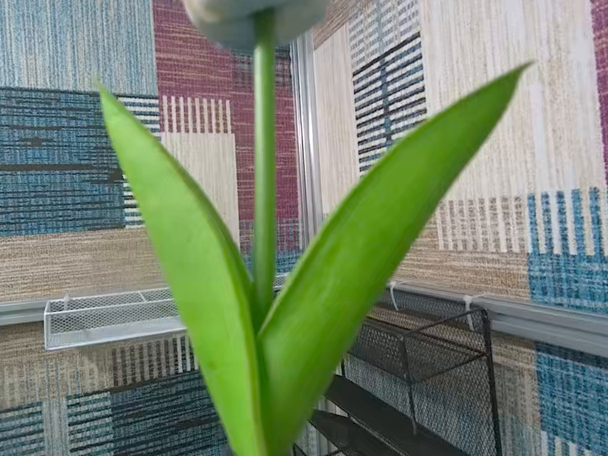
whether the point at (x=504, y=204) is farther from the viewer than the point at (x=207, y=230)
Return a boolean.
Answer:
True
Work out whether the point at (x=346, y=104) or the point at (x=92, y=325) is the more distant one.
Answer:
point at (x=346, y=104)
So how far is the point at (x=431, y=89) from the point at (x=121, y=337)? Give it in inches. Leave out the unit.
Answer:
21.5
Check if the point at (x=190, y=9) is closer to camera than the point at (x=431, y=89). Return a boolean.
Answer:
True
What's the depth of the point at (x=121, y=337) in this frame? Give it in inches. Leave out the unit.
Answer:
23.3
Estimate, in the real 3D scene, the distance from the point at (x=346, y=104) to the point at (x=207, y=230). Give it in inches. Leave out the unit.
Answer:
27.3
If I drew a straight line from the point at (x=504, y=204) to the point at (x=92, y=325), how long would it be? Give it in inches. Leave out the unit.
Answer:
23.5
